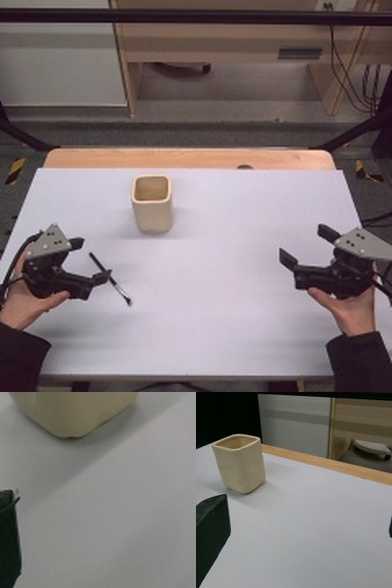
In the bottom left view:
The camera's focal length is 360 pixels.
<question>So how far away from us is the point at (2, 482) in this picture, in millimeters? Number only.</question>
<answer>248</answer>
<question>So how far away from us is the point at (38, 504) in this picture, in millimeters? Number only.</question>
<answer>234</answer>
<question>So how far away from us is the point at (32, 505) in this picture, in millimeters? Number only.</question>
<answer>234</answer>
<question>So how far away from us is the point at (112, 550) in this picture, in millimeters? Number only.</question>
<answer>209</answer>
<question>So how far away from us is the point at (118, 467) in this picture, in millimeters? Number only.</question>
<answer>246</answer>
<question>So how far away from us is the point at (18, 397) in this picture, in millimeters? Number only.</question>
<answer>261</answer>
